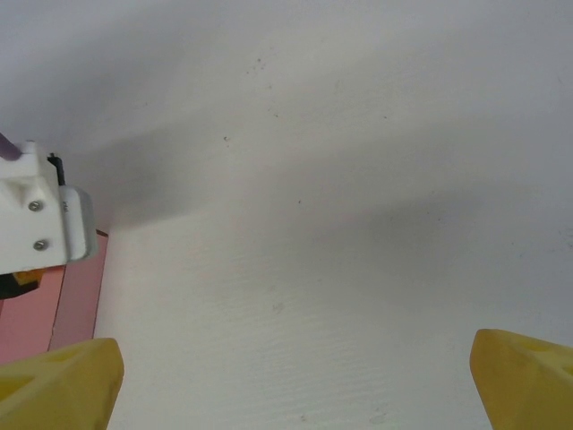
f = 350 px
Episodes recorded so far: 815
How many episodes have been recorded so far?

815 episodes

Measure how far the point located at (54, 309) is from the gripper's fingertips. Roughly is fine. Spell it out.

Eighteen centimetres.

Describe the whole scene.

A pale, slightly marked surface fills most of the view, with soft shadows falling across it. Yellow gripper fingers reach in from the two bottom corners. At the left edge there is a white part with two screws, and a pink surface below it.

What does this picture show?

It shows a mostly bare, pale surface with a few dark specks, with yellow gripper fingers at the bottom corners and a white device with screws at the left edge.

